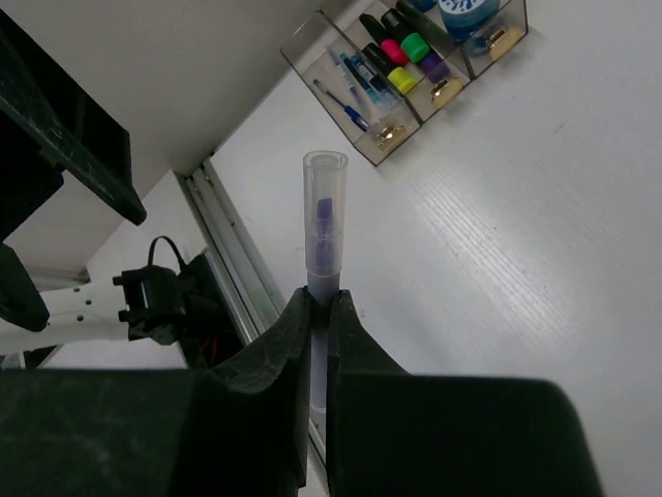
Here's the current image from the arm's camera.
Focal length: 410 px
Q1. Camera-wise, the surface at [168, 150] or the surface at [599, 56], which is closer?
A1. The surface at [599, 56].

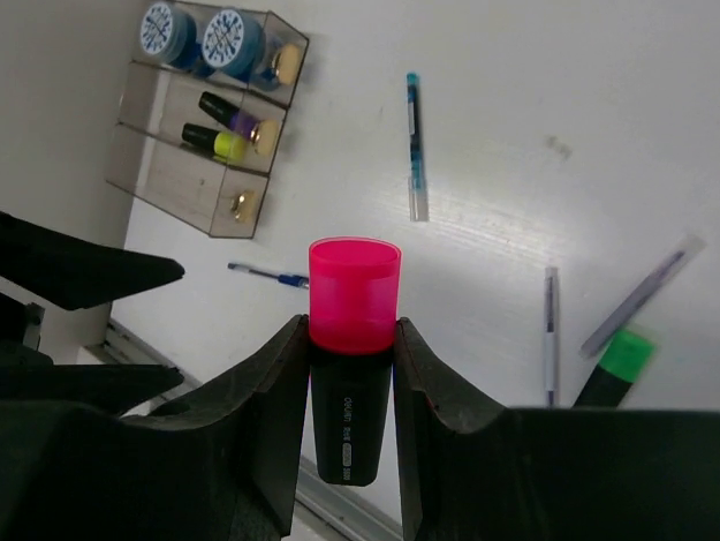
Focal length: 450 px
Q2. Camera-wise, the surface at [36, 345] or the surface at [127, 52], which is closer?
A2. The surface at [36, 345].

